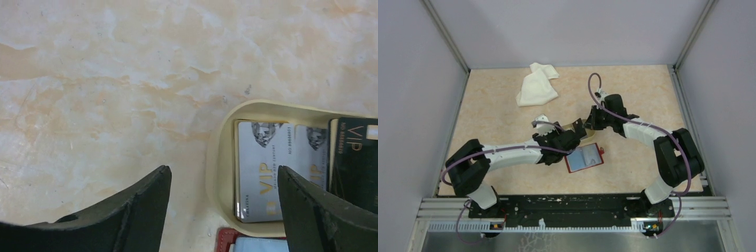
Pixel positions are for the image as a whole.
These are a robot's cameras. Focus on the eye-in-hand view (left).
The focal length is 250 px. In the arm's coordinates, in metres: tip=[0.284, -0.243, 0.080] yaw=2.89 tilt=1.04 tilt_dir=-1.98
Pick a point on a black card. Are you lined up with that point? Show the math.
Black card: at (372, 161)
Going straight down, the gripper lands at: (201, 172)
Offset right in the picture ≈ 0.119 m
Offset up in the picture ≈ 0.008 m
Picture right, in the arm's axes = (cos(yaw), sin(yaw)) = (cos(2.89), sin(2.89)) = (-0.969, 0.249)
Picture up, in the arm's axes = (-sin(yaw), cos(yaw)) = (-0.249, -0.969)
Move = offset right × picture right + offset up × picture up = 0.119 × (-0.969, 0.249) + 0.008 × (-0.249, -0.969) = (-0.117, 0.022) m
Goal = tip + move = (0.284, -0.243) + (-0.117, 0.022) = (0.167, -0.221) m
Length of the move = √((-0.117)² + 0.022²) = 0.119 m
Lined up (within 0.02 m)? 0.119 ≥ 0.02, so no
